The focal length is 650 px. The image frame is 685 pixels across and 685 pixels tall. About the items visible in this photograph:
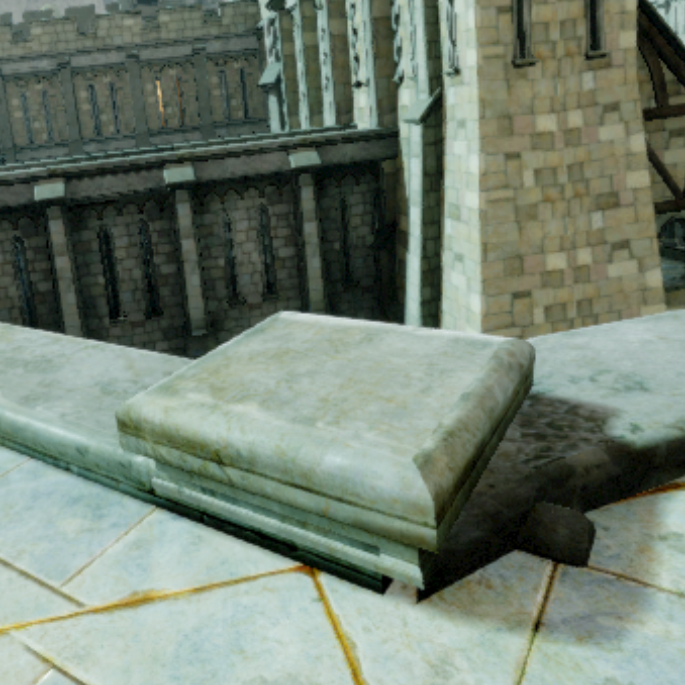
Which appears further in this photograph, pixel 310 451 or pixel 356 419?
pixel 356 419

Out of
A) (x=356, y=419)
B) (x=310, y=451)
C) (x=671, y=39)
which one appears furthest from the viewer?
(x=671, y=39)

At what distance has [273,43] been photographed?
26.9 m

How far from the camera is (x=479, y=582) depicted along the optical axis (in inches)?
71.3

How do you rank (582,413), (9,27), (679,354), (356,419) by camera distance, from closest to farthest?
(356,419), (582,413), (679,354), (9,27)

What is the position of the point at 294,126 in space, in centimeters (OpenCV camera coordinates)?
(-199, -904, 2609)

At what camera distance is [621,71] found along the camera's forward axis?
13.9 m

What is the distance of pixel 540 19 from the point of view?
42.5ft

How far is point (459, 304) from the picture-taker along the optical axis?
15.1m

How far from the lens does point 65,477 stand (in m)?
2.26

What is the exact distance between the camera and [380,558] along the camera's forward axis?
5.64 feet

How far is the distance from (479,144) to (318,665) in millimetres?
13007

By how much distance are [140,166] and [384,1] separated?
7590 millimetres

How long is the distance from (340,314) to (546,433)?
53.5 ft

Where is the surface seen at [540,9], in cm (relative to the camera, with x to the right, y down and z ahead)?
(394, -669, 1288)

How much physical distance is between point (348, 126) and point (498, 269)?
26.4 feet

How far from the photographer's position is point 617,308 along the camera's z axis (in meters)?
15.2

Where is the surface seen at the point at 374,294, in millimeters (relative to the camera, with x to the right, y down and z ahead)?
(821, -1436, 18606)

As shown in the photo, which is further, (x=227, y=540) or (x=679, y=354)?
(x=679, y=354)

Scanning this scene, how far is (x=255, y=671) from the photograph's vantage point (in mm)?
1556

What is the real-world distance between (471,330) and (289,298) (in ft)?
17.2

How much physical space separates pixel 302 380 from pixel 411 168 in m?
14.1

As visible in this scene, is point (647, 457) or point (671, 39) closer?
point (647, 457)
